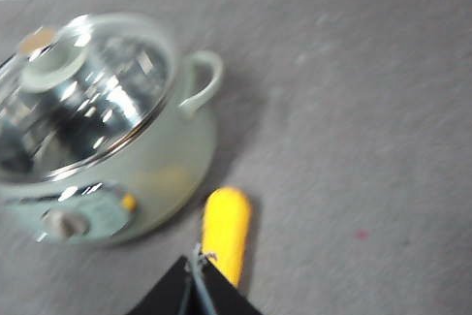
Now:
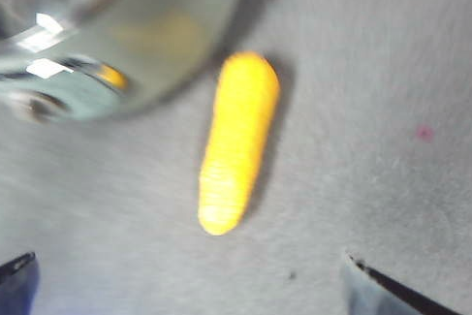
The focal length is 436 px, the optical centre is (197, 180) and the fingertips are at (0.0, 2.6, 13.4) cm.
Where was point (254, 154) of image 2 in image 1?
[238, 260]
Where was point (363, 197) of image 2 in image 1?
[326, 285]
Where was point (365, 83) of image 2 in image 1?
[312, 206]
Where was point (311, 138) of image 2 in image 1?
[279, 246]
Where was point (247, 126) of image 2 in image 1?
[231, 239]
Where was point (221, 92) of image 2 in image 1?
[208, 216]
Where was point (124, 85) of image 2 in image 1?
[134, 208]
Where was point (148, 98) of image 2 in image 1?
[149, 225]
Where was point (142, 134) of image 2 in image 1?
[144, 257]
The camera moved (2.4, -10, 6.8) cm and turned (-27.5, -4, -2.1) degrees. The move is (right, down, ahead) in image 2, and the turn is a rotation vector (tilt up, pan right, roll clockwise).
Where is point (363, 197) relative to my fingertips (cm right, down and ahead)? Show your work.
Same point in image 1: (326, 285)
Lens distortion: small
Corrected for the turn = (326, 285) rotated by (27.5, 4, 2.1) degrees = (360, 77)
Parallax in y = 77 - 197 = -120 px
Pixels from centre = 77 - 180 = -103 px
Depth = (focal length × move down - pixels from centre × move ahead) / parallax = (436 × (-10) - (-103) × 6.8) / (-120) = (-4360 - (-700.4)) / (-120) = -3659.6 / (-120) = 30.5 cm
Right of the camera = (x - centre x) × depth / focal length = (363 - 197) × 30.5 / 436 = 11.6 cm
Down from the camera = (y - centre y) × depth / focal length = (197 - 180) × 30.5 / 436 = 1.2 cm
From the fingertips = (right, down, depth) - fingertips = (11.6, 1.2, 30.5) - (0.0, 2.6, 13.4) = (11.6, -1.4, 17.1) cm
Between the fingers? no
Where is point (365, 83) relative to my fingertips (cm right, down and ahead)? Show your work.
Same point in image 1: (312, 206)
Lens distortion: small
Corrected for the turn = (312, 206) rotated by (27.5, 4, 2.1) degrees = (361, -11)
Parallax in y = -11 - 83 = -94 px
Pixels from centre = -11 - 180 = -191 px
Depth = (focal length × move down - pixels from centre × move ahead) / parallax = (436 × (-10) - (-191) × 6.8) / (-94) = (-4360 - (-1298.8)) / (-94) = -3061.2 / (-94) = 32.6 cm
Right of the camera = (x - centre x) × depth / focal length = (365 - 197) × 32.6 / 436 = 12.6 cm
Down from the camera = (y - centre y) × depth / focal length = (83 - 180) × 32.6 / 436 = -7.3 cm
From the fingertips = (right, down, depth) - fingertips = (12.6, -7.3, 32.6) - (0.0, 2.6, 13.4) = (12.6, -9.9, 19.2) cm
Between the fingers? no
